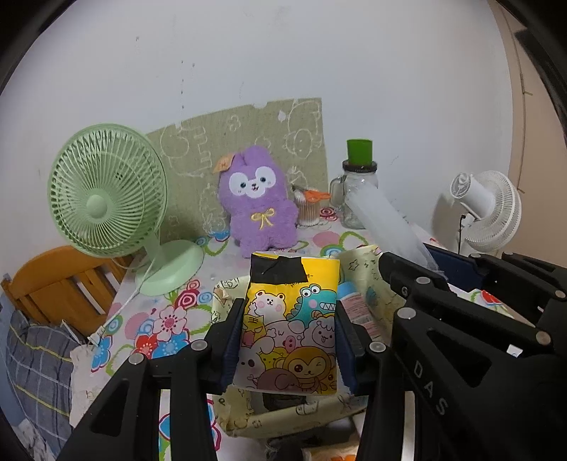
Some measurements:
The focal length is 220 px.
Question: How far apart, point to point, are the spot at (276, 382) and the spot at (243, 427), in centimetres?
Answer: 6.6 centimetres.

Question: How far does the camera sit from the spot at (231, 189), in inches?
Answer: 15.8 inches.

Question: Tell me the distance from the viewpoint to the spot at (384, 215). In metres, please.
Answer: 0.141 metres.

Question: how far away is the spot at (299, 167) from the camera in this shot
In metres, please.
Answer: 0.494 metres.

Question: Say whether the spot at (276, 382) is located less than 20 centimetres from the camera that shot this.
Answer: Yes.

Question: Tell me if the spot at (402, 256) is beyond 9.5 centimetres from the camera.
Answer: Yes.

